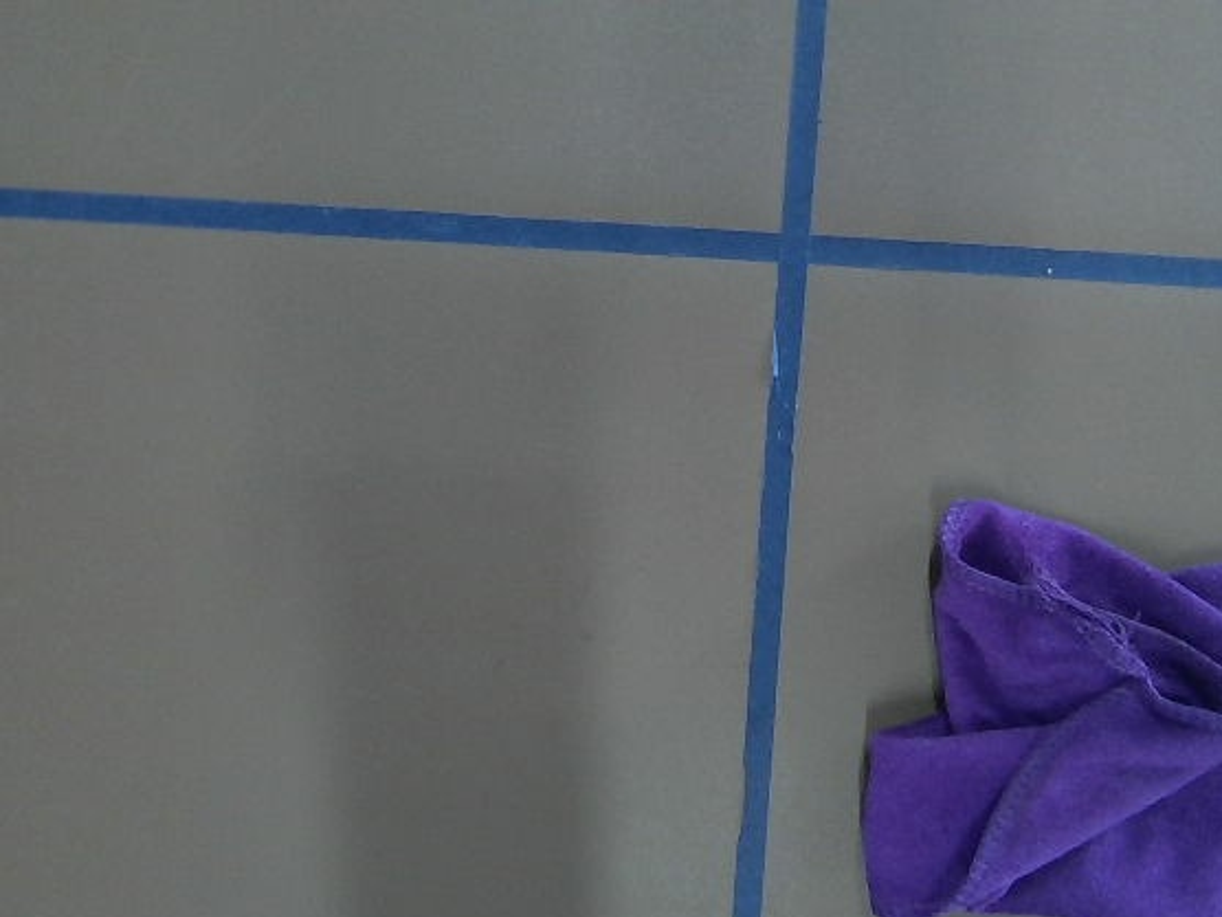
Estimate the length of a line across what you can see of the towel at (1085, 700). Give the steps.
True size: about 12.3 cm
Opposite edges: (1038, 914), (1120, 549)
Size in the image = sqrt((1120 - 1038)^2 + (914 - 549)^2) = 374 px
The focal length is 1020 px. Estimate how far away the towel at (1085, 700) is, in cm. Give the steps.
Distance from the camera = focal length * true size / size in the image = 1020 * 12.3 / 374 = 33.5 cm
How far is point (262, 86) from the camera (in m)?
0.349
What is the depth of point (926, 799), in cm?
33.1
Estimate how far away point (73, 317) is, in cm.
35.3
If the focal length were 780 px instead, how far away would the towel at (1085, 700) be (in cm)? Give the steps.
Distance from the camera = focal length * true size / size in the image = 780 * 12.3 / 374 = 25.7 cm
